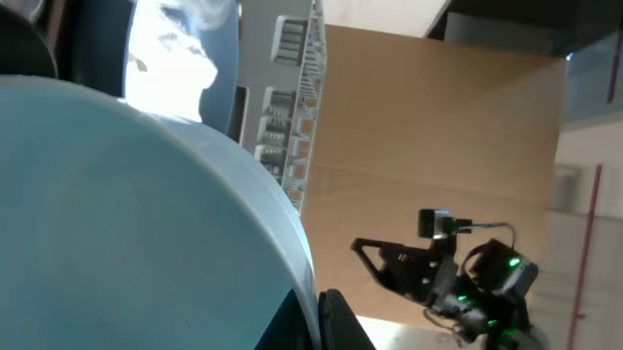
- front-most of the spot at <473, 293>, the spot at <414, 90>: The spot at <473, 293>.
- depth reading for the spot at <600, 133>: 285.4 centimeters.
- 3D dist the spot at <33, 140> to the spot at <600, 133>: 358.7 centimeters.
- the spot at <33, 140> depth from viewpoint: 10.3 centimeters.
